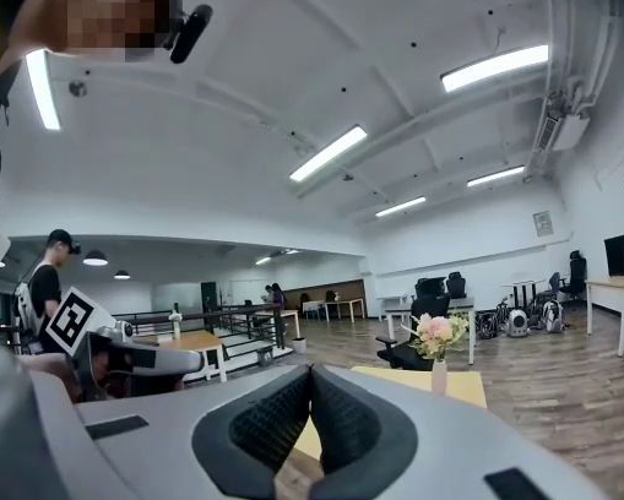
[request] Where along the depth axis is the spot at pixel <242, 297>, counting from the camera? (in centimetres) Round it. Don't use digits.
[reply] five hundred ninety-one centimetres
[request] I need to know which of the spot at pixel <363, 244> and the spot at pixel <298, 177> is farther from the camera.
[reply] the spot at pixel <363, 244>
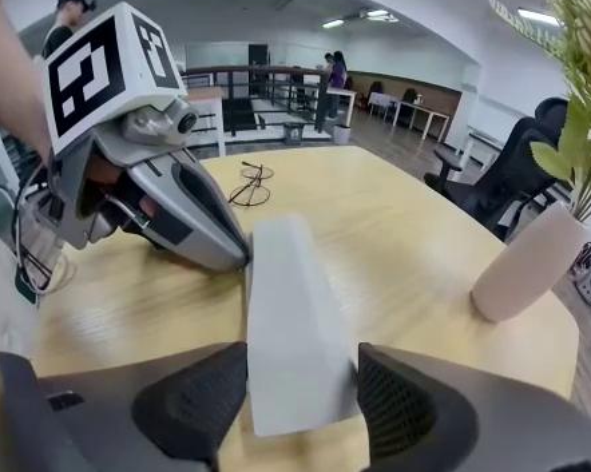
[request] Where along the depth axis is the spot at pixel <416, 139>, counting from the camera? (in centimetres) Round it. Don't use digits.
[reply] four hundred twenty-one centimetres
[request] I need to know which of the spot at pixel <356, 301> and the spot at pixel <393, 198> is farther from the camera.
[reply] the spot at pixel <393, 198>
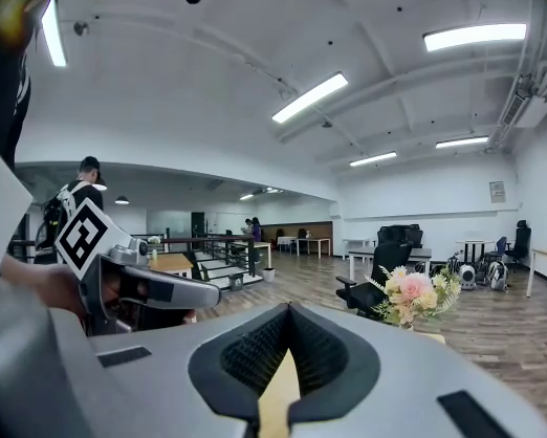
[request] Where along the depth axis is the spot at pixel <345, 141>, counting from the camera? (in centimetres) Round it. Don't use digits.
[reply] four hundred eight centimetres
[request] I need to know which of the spot at pixel <330, 185> and the spot at pixel <341, 288> is farther from the camera.
[reply] the spot at pixel <330, 185>
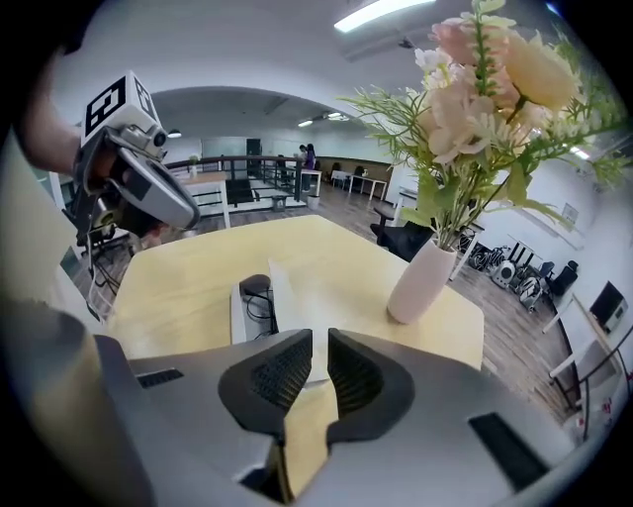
[request] Where along the depth axis is the spot at pixel <190, 241>, counting from the camera? (in centimetres) Round it. Don't use digits.
[reply] thirty-four centimetres
[request] I need to know which of the spot at pixel <267, 383> and the spot at pixel <382, 222> is farther from the camera.
[reply] the spot at pixel <382, 222>
